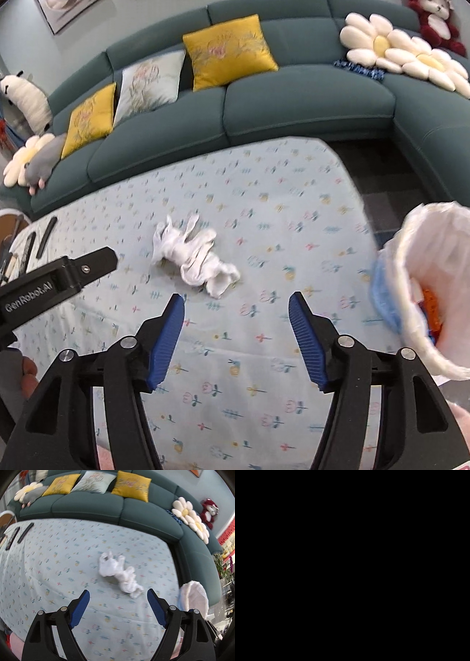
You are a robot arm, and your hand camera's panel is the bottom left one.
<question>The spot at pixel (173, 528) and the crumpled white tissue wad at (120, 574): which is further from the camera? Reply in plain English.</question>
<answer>Comparing the spot at pixel (173, 528) with the crumpled white tissue wad at (120, 574), the object at greater depth is the spot at pixel (173, 528).</answer>
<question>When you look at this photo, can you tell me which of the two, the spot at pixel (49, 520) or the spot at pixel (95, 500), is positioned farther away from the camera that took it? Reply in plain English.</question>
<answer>Of the spot at pixel (49, 520) and the spot at pixel (95, 500), the more distant from the viewpoint is the spot at pixel (95, 500).</answer>
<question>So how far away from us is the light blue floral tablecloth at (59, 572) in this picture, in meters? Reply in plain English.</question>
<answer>The estimated depth of the light blue floral tablecloth at (59, 572) from the camera is 0.24 m.</answer>
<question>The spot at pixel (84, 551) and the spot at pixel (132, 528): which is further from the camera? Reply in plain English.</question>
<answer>Ranking the spot at pixel (84, 551) and the spot at pixel (132, 528) by depth, the farther comes out as the spot at pixel (132, 528).</answer>
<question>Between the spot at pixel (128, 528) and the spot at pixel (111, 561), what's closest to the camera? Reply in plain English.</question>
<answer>Of the spot at pixel (128, 528) and the spot at pixel (111, 561), the shallower in depth is the spot at pixel (111, 561).</answer>
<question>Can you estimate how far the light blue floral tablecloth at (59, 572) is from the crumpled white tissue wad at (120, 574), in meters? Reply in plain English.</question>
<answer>The segment joining the crumpled white tissue wad at (120, 574) and the light blue floral tablecloth at (59, 572) has a length of 0.19 m.</answer>
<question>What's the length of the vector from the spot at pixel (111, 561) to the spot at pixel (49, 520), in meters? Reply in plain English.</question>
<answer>Measured point to point, the spot at pixel (111, 561) and the spot at pixel (49, 520) are 0.42 m apart.</answer>
